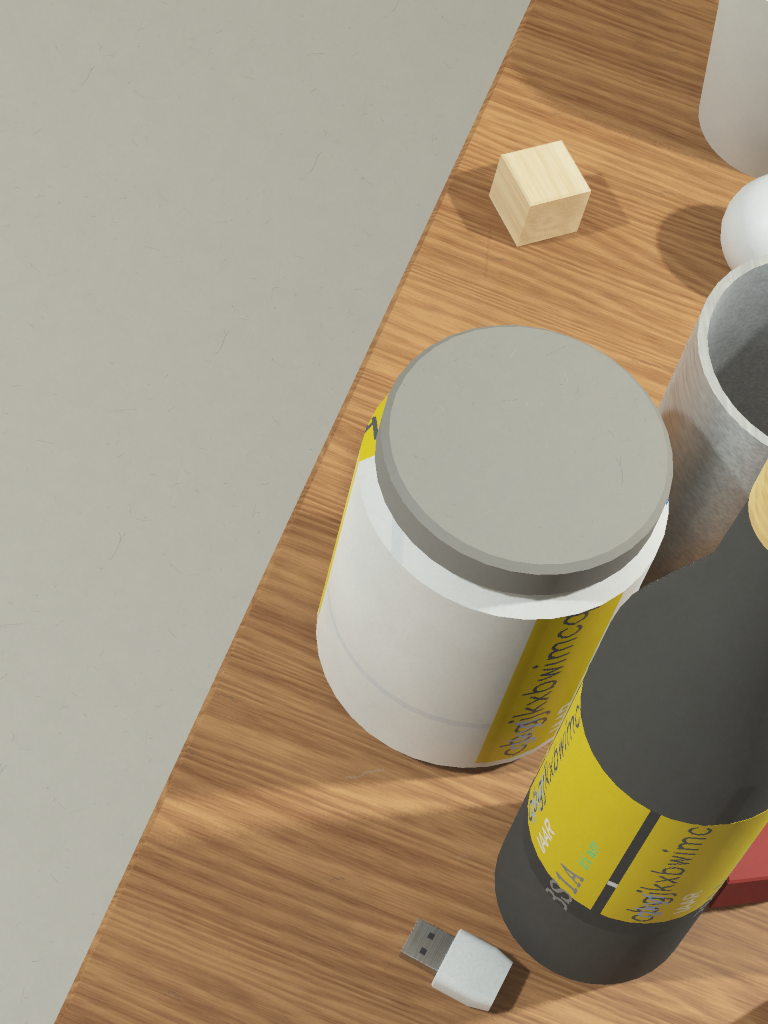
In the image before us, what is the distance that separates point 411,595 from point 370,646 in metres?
0.04

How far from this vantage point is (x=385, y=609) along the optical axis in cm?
63.3

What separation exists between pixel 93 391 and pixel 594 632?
91.0cm

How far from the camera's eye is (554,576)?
0.60 m

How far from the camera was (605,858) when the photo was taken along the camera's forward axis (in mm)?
596

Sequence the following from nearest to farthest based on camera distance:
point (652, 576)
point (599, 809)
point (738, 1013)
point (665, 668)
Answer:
point (665, 668) → point (599, 809) → point (738, 1013) → point (652, 576)

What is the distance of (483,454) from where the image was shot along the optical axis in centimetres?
61.0

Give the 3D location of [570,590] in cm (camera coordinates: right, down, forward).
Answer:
(5.0, 2.1, 60.6)

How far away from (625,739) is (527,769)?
5.74 inches

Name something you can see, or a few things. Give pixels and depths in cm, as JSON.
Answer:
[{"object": "plug", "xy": [458, 963], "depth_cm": 65.0}]

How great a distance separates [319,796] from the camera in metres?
0.68

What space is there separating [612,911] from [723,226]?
0.918ft

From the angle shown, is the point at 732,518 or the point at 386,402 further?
the point at 732,518

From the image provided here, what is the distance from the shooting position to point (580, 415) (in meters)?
0.62

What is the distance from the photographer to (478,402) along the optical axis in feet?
2.03

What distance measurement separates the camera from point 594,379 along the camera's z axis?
62.9 centimetres

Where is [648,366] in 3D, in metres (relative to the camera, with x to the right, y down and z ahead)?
(0.092, -0.050, 0.785)

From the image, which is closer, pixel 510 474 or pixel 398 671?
pixel 510 474
